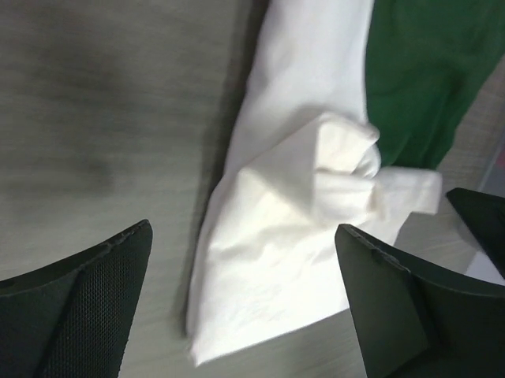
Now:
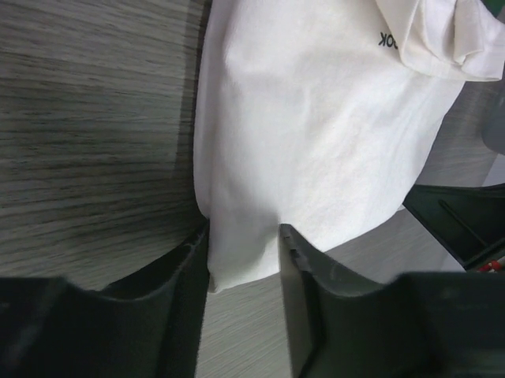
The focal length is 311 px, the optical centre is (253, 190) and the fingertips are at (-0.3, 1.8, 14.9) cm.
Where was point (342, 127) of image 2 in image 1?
[288, 266]
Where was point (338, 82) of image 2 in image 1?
[286, 242]
